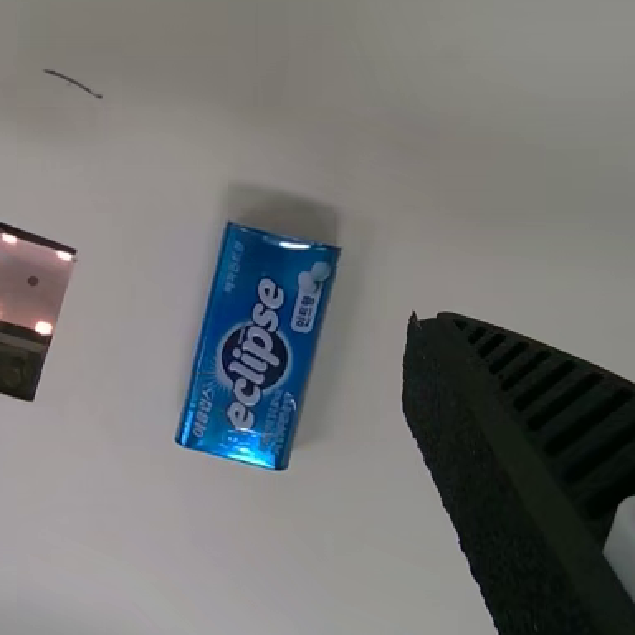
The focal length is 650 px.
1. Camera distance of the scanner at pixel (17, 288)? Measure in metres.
Roughly 0.234 metres from the viewpoint.
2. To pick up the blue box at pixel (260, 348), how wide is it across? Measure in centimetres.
Best guess: 3.6 centimetres.
